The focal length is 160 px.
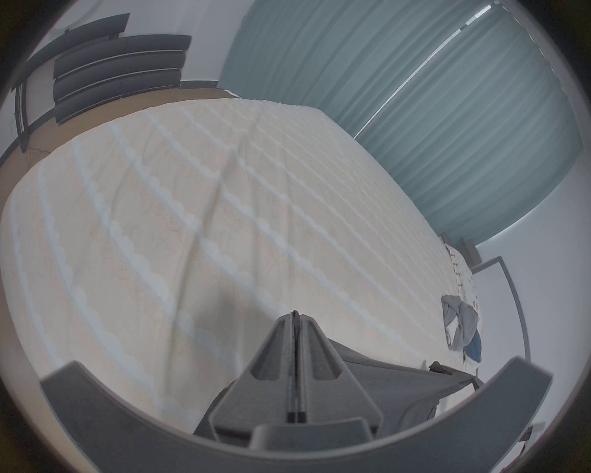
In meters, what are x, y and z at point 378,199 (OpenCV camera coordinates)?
(0.310, -0.137, 0.543)

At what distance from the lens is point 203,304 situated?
0.466ft

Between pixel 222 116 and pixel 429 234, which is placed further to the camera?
pixel 429 234

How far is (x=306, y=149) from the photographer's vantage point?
43.0 centimetres

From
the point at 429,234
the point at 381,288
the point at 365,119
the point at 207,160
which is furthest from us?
the point at 365,119

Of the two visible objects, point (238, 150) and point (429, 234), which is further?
point (429, 234)

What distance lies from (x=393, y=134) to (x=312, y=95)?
772 millimetres

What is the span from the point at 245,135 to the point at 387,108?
4.271ft

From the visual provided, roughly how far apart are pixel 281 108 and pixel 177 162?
547 mm

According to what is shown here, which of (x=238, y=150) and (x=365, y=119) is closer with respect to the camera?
(x=238, y=150)

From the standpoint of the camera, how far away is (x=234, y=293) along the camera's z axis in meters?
0.165

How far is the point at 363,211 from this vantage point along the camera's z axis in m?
0.420

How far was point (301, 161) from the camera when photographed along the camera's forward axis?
377 millimetres

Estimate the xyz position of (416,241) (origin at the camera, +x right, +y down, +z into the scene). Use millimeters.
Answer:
(515, 22, 577)

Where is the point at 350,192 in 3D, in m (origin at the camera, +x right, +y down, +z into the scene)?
(0.160, -0.126, 0.434)

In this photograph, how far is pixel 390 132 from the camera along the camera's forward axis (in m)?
1.029

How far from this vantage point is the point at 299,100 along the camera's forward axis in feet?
3.903

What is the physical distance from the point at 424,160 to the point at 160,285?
1657 mm

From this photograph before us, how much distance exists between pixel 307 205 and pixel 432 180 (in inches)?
57.78

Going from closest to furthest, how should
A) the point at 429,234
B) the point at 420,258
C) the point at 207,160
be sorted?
the point at 207,160 → the point at 420,258 → the point at 429,234

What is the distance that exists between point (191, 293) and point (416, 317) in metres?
0.484

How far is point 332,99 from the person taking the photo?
106.8 cm

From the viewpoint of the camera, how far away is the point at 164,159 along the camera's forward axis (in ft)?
0.619
